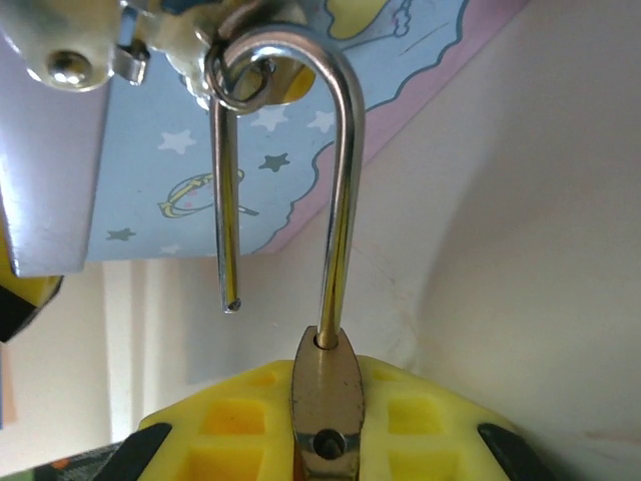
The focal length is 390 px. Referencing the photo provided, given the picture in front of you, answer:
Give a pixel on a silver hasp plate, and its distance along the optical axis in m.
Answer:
(56, 61), 0.052 m

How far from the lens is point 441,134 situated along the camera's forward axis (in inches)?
3.15

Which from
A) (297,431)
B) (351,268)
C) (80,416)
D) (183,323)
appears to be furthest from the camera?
(80,416)

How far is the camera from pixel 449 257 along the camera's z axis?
0.079m

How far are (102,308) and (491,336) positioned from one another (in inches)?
25.80

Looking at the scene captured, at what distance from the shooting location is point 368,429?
6.3 centimetres

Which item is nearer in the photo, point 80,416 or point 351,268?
point 351,268

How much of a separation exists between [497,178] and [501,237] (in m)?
0.011

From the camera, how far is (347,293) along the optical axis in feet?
0.349

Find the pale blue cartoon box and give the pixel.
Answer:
(270,170)

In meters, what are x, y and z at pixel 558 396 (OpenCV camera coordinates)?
(0.038, 0.025, 0.062)

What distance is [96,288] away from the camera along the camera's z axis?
608 mm

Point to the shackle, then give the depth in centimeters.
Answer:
(345, 120), 5.4 centimeters

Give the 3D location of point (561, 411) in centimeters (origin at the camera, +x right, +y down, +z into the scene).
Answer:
(3.9, 2.7, 6.2)

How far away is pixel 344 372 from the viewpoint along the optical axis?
7.2cm

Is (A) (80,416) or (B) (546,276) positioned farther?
(A) (80,416)

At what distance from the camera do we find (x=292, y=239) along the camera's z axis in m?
0.127

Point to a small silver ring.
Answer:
[237, 89]

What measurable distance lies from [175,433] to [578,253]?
68 mm

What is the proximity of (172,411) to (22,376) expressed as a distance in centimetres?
63.6

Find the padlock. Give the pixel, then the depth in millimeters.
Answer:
(340, 250), 67 millimeters

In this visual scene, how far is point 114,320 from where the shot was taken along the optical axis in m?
0.509
